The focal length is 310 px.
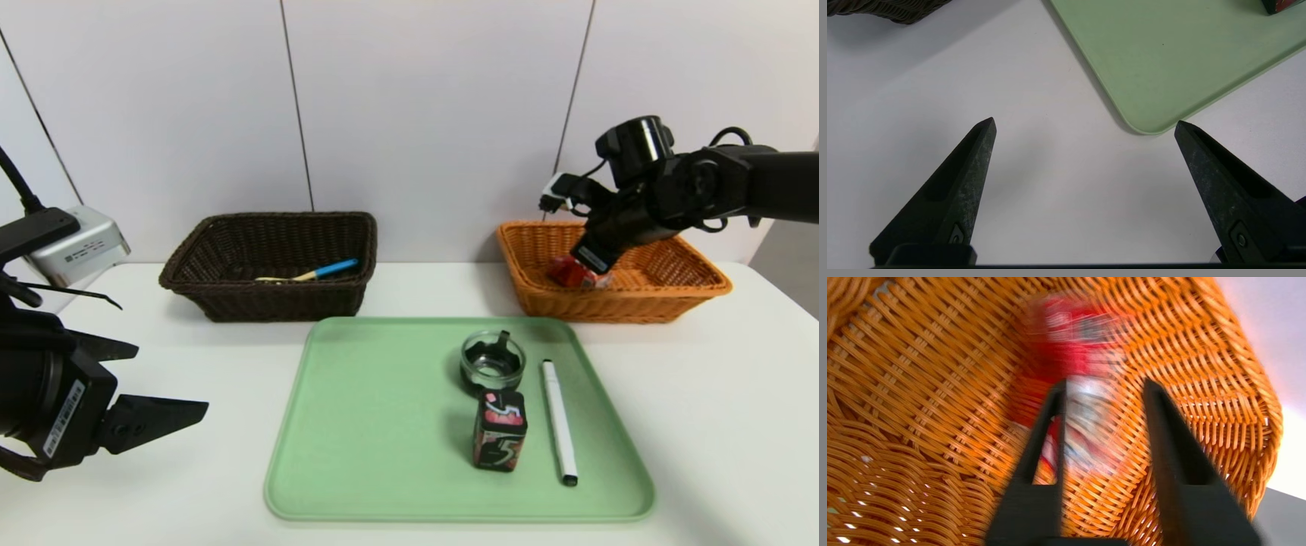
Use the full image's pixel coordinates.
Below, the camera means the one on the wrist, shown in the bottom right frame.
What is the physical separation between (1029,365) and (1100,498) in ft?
0.409

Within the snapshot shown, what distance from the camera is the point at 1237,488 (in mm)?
223

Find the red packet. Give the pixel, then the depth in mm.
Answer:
(1071, 338), 161 mm

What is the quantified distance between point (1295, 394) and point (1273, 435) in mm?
36

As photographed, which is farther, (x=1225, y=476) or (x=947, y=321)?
(x=1225, y=476)

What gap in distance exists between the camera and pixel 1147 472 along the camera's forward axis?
264 mm

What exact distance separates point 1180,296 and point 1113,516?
6.93 inches

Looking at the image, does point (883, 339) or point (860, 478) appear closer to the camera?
point (860, 478)

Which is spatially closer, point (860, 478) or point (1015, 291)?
point (860, 478)

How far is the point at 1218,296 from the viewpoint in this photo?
159 millimetres

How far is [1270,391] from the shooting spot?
0.211 meters

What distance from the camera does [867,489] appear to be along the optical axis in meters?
0.126

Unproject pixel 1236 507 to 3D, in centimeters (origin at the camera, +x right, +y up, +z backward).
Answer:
(3.9, -2.2, -6.9)

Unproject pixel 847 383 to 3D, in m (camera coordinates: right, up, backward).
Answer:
(-0.101, 0.013, -0.144)

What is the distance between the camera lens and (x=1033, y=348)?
0.566 ft

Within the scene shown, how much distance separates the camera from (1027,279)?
0.596ft

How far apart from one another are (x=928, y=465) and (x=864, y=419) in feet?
0.122

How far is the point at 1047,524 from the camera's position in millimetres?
69
